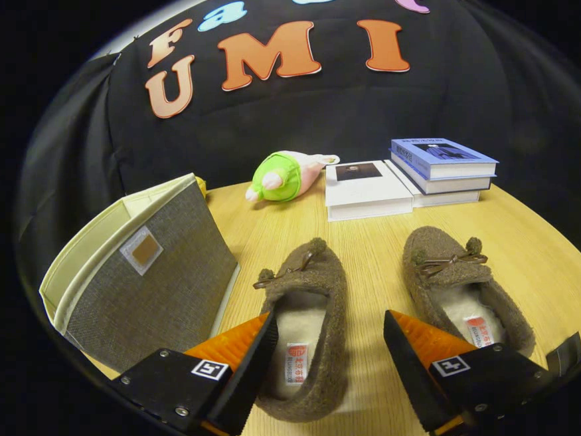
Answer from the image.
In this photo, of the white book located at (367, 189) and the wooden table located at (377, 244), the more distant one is the white book.
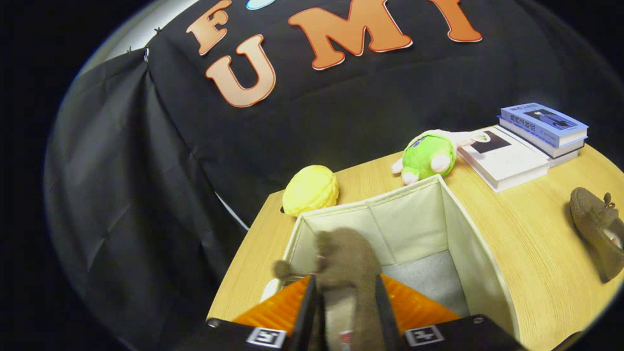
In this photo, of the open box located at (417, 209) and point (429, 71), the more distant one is point (429, 71).
